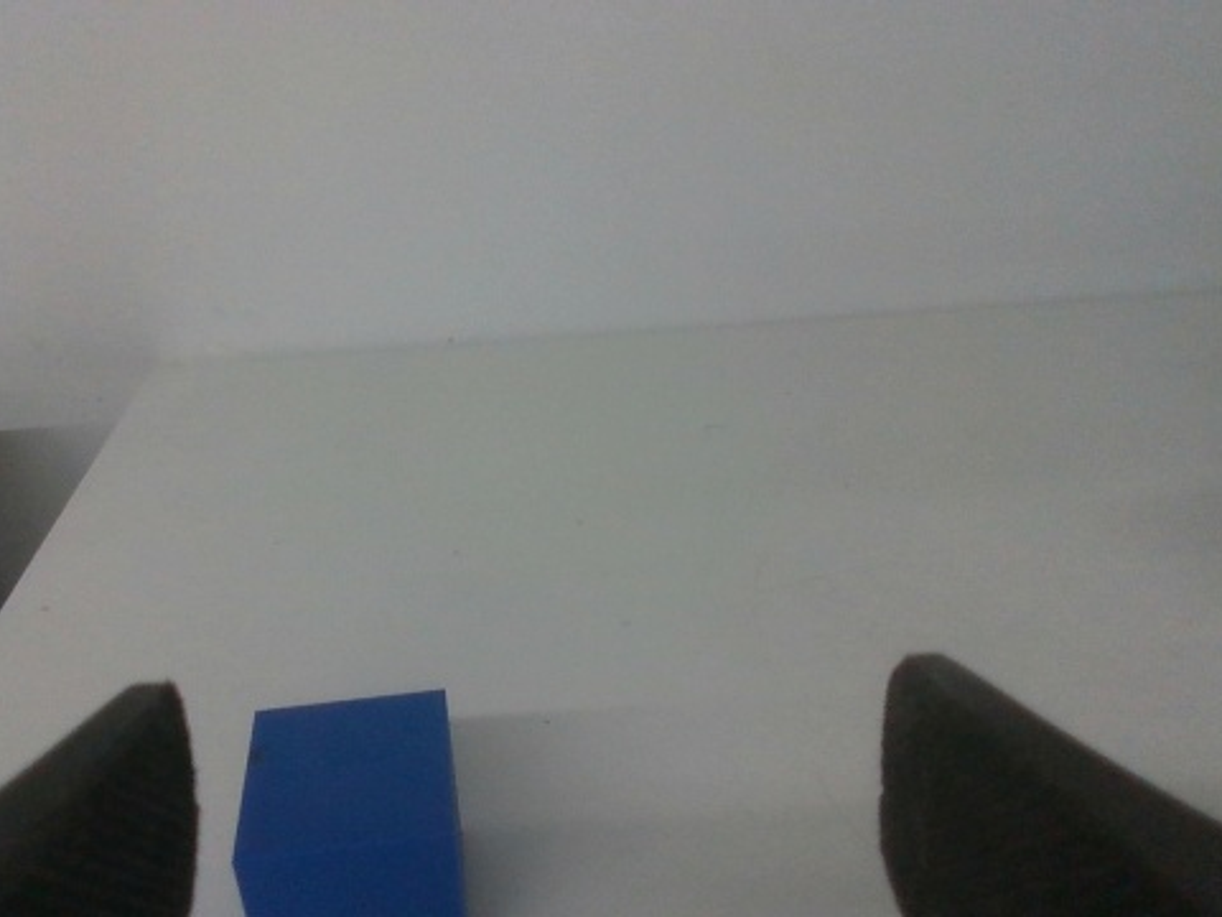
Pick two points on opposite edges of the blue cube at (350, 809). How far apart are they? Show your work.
Physical size ≈ 5.3 cm
Endpoints: (237, 818), (458, 802)
Size in the image = √((458 − 237)² + (818 − 802)²) = 222 px
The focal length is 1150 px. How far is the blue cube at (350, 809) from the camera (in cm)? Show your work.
Distance from the camera = focal length × physical size ÷ size in the image = 1150 × 5.3 ÷ 222 = 27.5 cm
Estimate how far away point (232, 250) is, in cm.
63.3
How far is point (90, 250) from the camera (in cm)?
63.3
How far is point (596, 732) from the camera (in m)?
0.369
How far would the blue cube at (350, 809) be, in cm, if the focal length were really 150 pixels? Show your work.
Distance from the camera = focal length × physical size ÷ size in the image = 150 × 5.3 ÷ 222 = 3.6 cm
